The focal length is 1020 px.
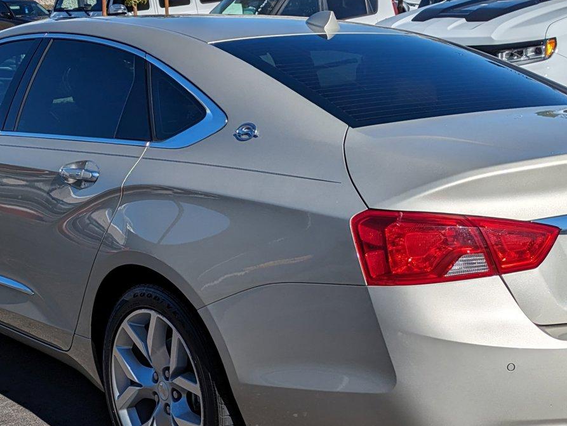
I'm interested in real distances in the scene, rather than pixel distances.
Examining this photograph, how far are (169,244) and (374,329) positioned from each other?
85cm

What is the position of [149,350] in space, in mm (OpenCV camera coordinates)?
(-458, 469, 3476)

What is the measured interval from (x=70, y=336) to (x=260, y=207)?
1.24 m

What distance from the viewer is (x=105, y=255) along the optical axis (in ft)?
11.7

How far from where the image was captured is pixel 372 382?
2759 mm

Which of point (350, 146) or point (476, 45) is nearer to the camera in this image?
point (350, 146)

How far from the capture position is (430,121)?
10.7 feet

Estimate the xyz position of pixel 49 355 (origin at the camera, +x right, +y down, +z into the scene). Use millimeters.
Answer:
(-973, 592, 4236)

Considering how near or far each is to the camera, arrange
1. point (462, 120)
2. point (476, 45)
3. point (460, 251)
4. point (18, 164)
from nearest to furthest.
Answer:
point (460, 251), point (462, 120), point (18, 164), point (476, 45)

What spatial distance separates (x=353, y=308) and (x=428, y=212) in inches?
12.9

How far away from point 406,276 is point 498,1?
6833 millimetres

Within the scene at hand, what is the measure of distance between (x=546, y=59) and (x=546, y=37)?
173mm

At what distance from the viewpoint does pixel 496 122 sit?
3.26 meters

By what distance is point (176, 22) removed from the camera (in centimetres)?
414

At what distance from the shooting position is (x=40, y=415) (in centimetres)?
431

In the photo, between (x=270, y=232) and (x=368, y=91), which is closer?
(x=270, y=232)

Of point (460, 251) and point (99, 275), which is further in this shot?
point (99, 275)

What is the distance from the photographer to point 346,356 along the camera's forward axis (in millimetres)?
2800

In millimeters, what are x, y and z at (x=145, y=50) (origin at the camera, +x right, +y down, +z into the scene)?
(-511, -602, 3815)

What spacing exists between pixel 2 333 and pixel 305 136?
6.55 feet

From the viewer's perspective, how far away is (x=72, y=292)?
3808 mm

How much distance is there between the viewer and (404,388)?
270cm

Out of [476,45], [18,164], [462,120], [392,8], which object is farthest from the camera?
[392,8]
